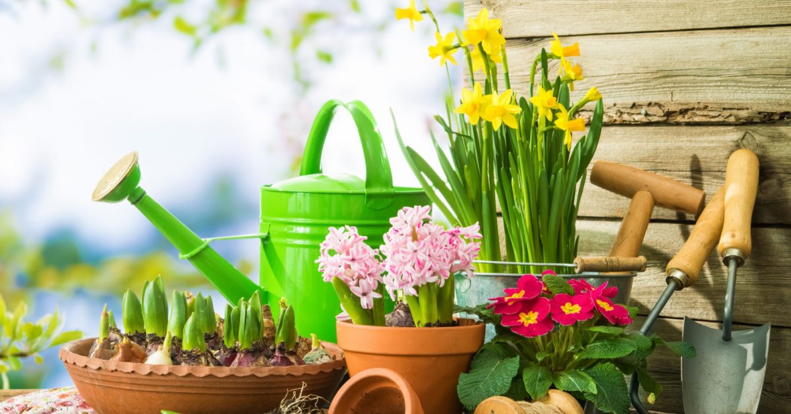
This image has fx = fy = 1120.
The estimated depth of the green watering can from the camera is 4.5 feet.
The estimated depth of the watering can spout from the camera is 4.4 feet.
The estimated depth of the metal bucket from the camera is 4.1 feet.
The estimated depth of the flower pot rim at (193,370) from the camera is 3.6 feet.
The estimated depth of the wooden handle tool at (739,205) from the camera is 4.1 feet.
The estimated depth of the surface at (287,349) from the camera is 3.8 feet.
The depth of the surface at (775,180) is 4.4 feet.
